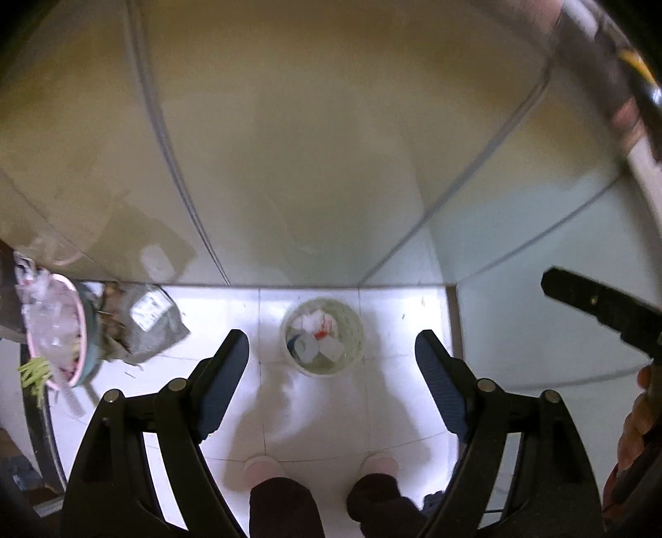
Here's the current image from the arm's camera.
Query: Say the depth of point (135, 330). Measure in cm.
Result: 48.6
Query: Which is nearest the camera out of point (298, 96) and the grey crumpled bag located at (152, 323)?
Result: point (298, 96)
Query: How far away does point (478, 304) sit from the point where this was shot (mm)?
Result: 644
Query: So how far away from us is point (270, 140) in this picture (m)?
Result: 0.175
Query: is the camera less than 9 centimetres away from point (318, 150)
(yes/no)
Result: no
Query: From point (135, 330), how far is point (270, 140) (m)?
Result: 0.600
